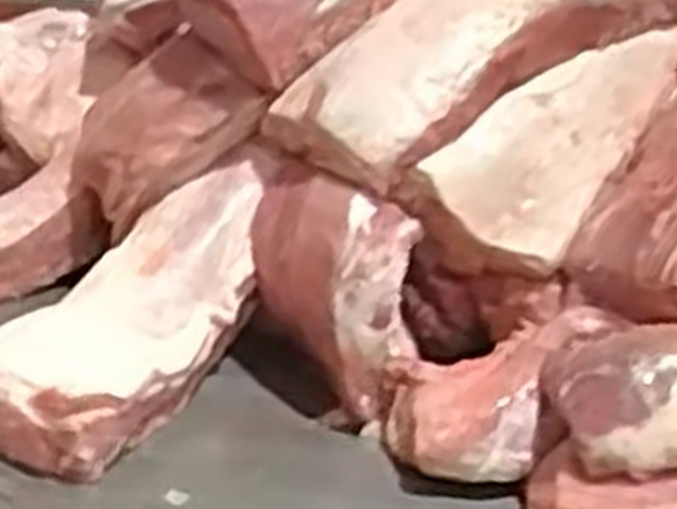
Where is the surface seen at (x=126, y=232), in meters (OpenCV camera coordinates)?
(-0.174, -0.018, 1.104)

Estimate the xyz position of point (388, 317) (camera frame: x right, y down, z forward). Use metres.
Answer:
(0.037, 0.047, 1.007)

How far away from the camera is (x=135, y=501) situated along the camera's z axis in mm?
895

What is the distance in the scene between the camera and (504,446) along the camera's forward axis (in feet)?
3.119

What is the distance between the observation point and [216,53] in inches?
44.03

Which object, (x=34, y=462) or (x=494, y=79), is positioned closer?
(x=34, y=462)

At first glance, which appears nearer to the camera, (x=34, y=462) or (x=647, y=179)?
(x=34, y=462)

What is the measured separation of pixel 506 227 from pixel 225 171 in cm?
23.3

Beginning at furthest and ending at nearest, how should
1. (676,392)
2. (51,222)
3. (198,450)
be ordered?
(51,222)
(198,450)
(676,392)

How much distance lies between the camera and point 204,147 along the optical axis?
3.564 feet

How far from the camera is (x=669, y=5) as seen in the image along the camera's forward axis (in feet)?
3.982

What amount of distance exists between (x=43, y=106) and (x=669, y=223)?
0.620 meters

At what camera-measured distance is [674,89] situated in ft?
3.711

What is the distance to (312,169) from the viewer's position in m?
1.074

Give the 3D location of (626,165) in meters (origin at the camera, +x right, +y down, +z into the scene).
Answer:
(0.231, -0.071, 1.101)

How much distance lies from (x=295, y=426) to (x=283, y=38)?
0.316m

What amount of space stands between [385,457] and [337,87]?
0.283m

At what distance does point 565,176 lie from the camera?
1.089m

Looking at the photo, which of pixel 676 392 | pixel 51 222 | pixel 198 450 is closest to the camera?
pixel 676 392

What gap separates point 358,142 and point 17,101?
430 millimetres

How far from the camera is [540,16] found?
3.592 ft

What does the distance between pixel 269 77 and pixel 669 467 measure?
451mm

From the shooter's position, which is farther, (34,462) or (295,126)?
(295,126)
